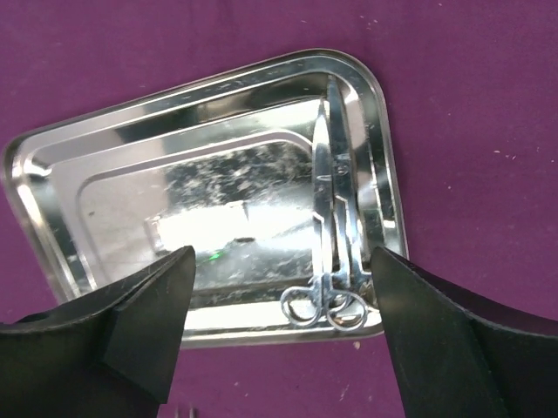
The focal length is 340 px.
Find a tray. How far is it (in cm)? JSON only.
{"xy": [200, 165], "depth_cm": 20.8}
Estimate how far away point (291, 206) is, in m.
0.204
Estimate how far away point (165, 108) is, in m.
0.200
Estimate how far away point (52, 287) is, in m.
0.259
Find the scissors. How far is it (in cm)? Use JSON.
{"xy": [324, 296], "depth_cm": 21.9}
